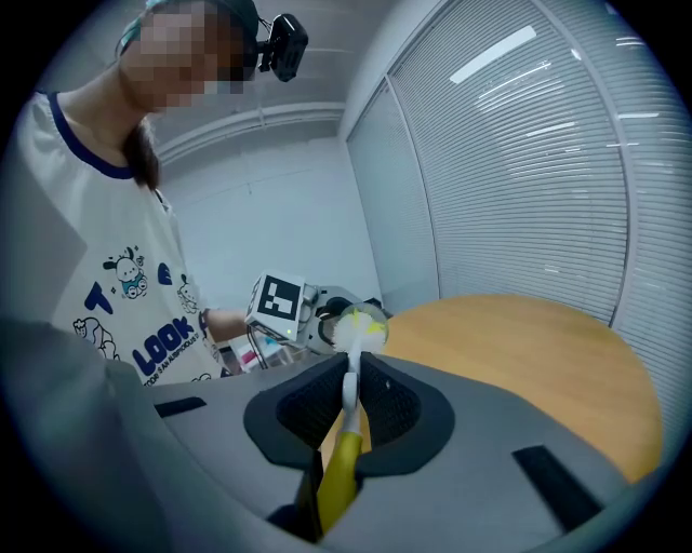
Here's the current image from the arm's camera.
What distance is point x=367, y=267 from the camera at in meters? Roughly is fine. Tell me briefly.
Point x=367, y=267 lies at roughly 2.1 m from the camera.
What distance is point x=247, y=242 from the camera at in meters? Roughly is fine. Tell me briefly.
Point x=247, y=242 lies at roughly 1.8 m from the camera.
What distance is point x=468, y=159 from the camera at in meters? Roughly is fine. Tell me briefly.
Point x=468, y=159 lies at roughly 0.6 m from the camera.
